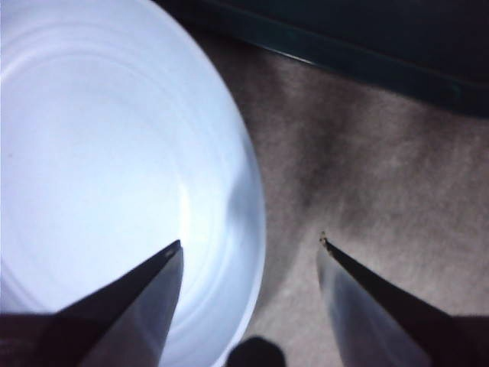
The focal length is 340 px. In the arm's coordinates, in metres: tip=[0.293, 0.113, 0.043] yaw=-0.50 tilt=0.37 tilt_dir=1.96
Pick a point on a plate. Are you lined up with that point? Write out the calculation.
Plate: pixel (127, 156)
Spot straight below the gripper: (273, 239)
Offset right in the image ~ -0.072 m
Offset up in the image ~ 0.035 m
Image right, in the arm's axes = (cos(yaw), sin(yaw)) = (cos(-0.50), sin(-0.50)) = (0.878, -0.479)
Image up, in the arm's axes = (-sin(yaw), cos(yaw)) = (0.479, 0.878)
Move = offset right * image right + offset up * image up = -0.072 * (0.878, -0.479) + 0.035 * (0.479, 0.878) = (-0.046, 0.065) m
New position = tip + move = (0.293, 0.113) + (-0.046, 0.065) = (0.247, 0.178) m
Distance to move = sqrt((-0.046)**2 + 0.065**2) = 0.080 m
Lined up (within 0.02 m)? 0.080 >= 0.02, so no
